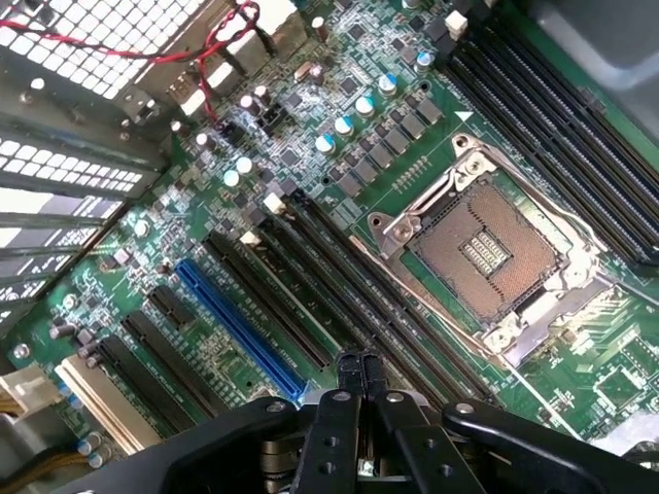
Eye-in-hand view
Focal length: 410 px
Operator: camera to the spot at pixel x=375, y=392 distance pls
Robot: 0.121 m
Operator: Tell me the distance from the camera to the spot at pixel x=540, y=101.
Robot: 0.190 m
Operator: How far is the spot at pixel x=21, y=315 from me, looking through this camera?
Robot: 0.225 m
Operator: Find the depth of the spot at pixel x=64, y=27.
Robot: 0.134 m
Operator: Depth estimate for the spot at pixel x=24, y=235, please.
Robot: 0.173 m
